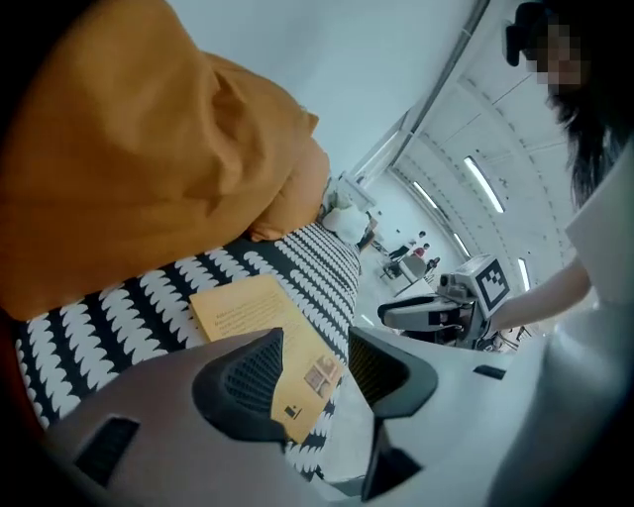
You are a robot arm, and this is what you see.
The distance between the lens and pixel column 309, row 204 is 565 mm.
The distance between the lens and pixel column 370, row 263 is 3014 mm.
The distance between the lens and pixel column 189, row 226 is 151 mm.
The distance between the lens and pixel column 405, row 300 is 231 mm.
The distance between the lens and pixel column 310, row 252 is 556 mm.
